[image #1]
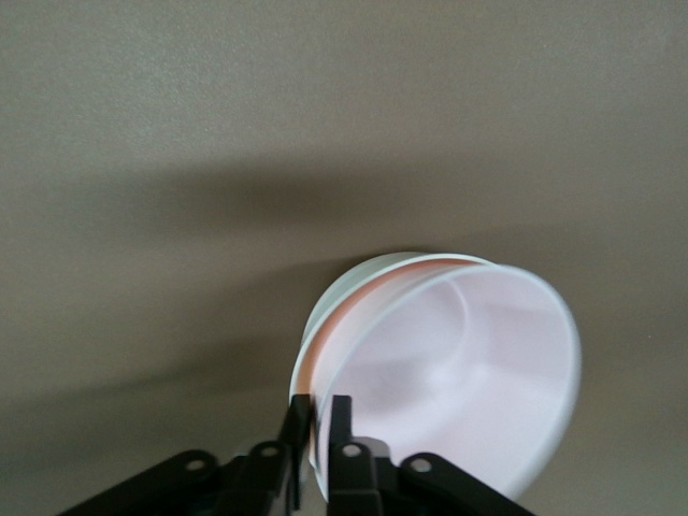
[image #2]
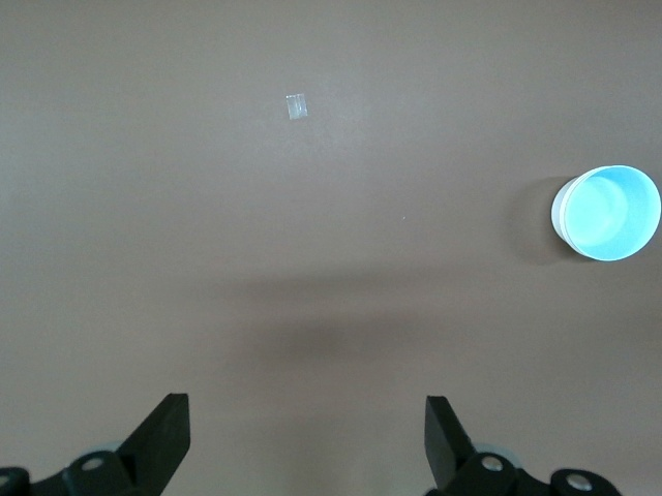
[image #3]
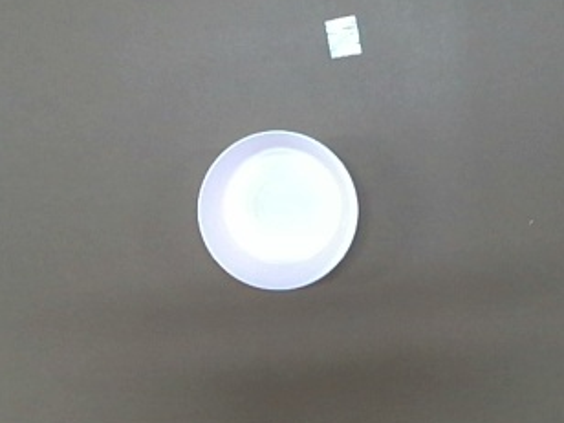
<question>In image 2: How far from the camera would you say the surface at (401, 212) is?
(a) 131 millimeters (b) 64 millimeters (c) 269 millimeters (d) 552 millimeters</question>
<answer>(d)</answer>
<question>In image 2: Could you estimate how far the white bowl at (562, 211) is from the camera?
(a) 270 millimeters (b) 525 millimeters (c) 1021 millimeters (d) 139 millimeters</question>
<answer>(b)</answer>
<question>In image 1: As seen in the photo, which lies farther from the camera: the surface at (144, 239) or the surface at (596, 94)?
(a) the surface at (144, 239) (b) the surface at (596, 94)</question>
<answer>(b)</answer>
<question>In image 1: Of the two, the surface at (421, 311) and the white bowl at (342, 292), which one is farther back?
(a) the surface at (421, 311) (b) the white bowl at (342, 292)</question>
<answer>(a)</answer>
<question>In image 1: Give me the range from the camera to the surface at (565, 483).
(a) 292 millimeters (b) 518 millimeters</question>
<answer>(a)</answer>
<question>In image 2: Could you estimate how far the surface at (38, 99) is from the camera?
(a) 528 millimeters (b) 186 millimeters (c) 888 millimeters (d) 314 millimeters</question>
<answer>(a)</answer>
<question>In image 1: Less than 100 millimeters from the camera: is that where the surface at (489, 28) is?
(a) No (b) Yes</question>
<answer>(a)</answer>
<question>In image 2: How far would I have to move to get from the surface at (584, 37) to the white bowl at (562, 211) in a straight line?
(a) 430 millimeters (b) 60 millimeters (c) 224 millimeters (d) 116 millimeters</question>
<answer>(c)</answer>
